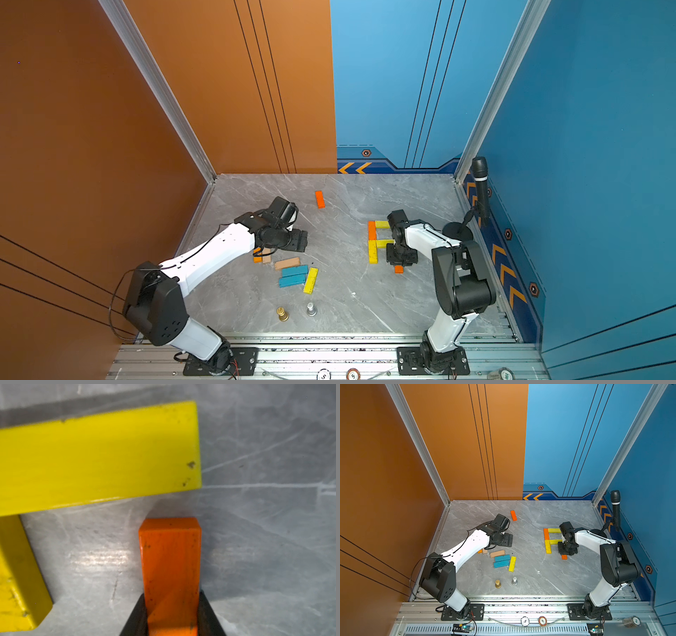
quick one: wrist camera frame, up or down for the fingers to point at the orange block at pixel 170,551 up
